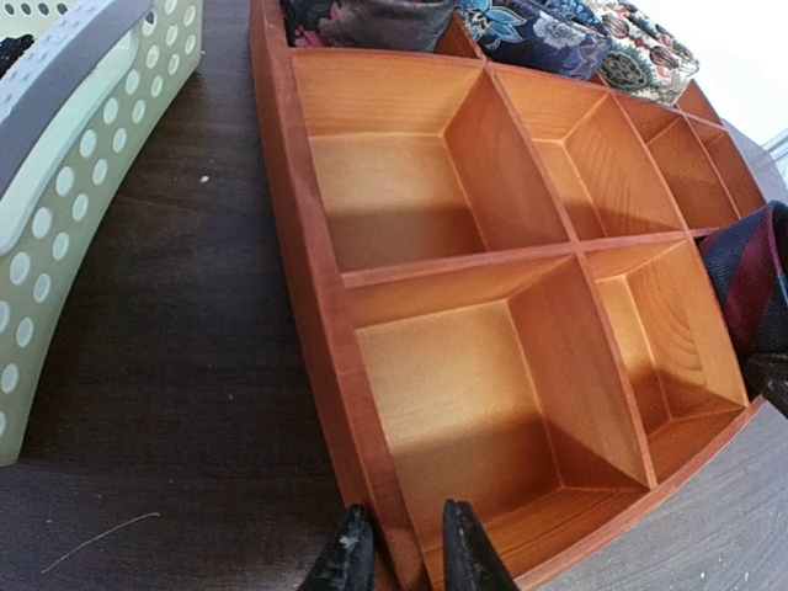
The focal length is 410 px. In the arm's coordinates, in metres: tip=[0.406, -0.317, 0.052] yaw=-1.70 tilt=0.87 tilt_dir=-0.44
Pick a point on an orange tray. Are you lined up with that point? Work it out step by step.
Orange tray: at (305, 282)
Spot straight below the gripper: (409, 519)
Gap right in the image ≈ -0.029 m
Gap up in the image ≈ 0.059 m
Image right, in the arm's axes = (cos(yaw), sin(yaw)) = (cos(-1.70), sin(-1.70)) = (-0.129, -0.992)
Image up, in the arm's axes = (-sin(yaw), cos(yaw)) = (0.992, -0.129)
Move = gap right * image right + gap up * image up = -0.029 * (-0.129, -0.992) + 0.059 * (0.992, -0.129) = (0.062, 0.021) m
New position = tip + move = (0.406, -0.317) + (0.062, 0.021) = (0.468, -0.296) m
Distance to move = sqrt(0.062^2 + 0.021^2) = 0.065 m
Lined up (within 0.02 m)? 0.065 >= 0.02, so no
